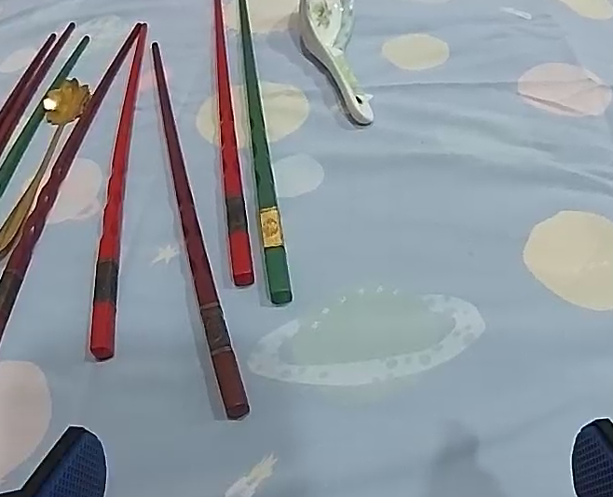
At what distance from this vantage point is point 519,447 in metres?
0.152

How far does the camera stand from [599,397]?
15.7 cm

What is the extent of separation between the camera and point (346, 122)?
0.830 ft

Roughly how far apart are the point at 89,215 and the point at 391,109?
14.1cm

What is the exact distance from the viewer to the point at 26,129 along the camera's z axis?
27.8 centimetres

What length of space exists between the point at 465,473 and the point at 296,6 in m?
0.282

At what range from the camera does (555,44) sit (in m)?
0.282

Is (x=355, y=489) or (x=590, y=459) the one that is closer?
(x=590, y=459)

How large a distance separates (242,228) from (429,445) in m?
0.104

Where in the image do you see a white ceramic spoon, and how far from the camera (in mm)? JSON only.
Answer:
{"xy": [334, 38], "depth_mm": 291}

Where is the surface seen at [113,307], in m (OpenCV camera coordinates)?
(-0.069, 0.020, 0.196)

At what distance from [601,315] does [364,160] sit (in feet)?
0.367

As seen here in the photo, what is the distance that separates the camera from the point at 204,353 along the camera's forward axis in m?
0.185

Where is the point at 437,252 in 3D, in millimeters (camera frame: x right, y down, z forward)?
(46, 1, 200)

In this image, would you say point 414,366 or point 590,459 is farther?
point 414,366

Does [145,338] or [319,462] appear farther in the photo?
[145,338]

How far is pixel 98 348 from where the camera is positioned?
0.184m

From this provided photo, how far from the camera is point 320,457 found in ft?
0.517
